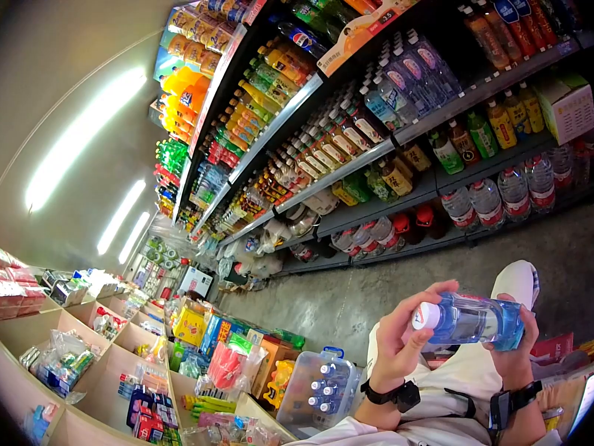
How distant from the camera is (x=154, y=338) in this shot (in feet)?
5.44

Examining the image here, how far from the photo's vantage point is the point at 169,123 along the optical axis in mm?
1071

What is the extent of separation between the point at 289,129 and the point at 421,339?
1.29 metres

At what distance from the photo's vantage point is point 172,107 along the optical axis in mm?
956

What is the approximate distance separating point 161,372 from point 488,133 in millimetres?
1946

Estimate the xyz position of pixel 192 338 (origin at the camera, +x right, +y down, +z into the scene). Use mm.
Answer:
(-901, 1010, 1655)

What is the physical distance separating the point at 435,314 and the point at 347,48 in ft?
2.21

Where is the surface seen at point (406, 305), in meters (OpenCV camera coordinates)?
(0.118, 0.090, 0.217)

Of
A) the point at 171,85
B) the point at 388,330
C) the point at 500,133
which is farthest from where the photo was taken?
the point at 171,85

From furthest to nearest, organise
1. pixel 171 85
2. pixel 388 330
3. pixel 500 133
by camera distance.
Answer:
pixel 171 85 → pixel 500 133 → pixel 388 330

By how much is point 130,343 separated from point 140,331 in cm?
16.9

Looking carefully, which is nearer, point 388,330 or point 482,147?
point 388,330

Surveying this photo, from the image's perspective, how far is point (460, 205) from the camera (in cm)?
93.8

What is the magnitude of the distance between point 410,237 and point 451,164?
0.62 meters

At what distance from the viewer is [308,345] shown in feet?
6.04

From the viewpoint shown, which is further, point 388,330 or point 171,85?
point 171,85

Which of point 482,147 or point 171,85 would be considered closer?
point 482,147

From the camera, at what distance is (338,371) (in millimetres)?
742

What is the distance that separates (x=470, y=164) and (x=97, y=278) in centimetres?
280.4

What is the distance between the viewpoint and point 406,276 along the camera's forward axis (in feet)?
4.66

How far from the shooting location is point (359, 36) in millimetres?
461

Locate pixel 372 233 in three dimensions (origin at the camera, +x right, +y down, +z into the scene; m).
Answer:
(0.487, 0.071, 1.422)

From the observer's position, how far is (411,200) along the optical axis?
3.569 ft
